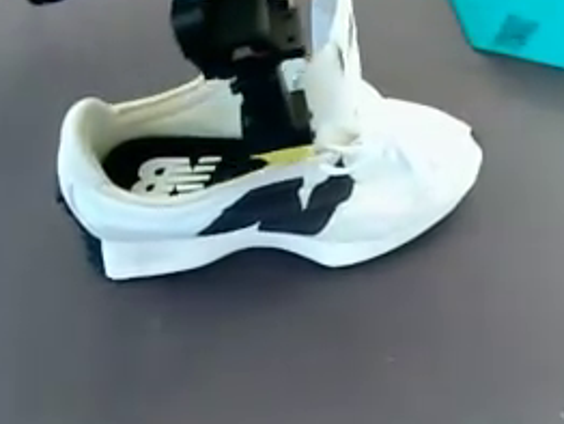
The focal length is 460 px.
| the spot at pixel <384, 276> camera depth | 31.5 cm |
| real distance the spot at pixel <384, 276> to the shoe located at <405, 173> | 8.1 cm |
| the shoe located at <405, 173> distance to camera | 27.8 cm |
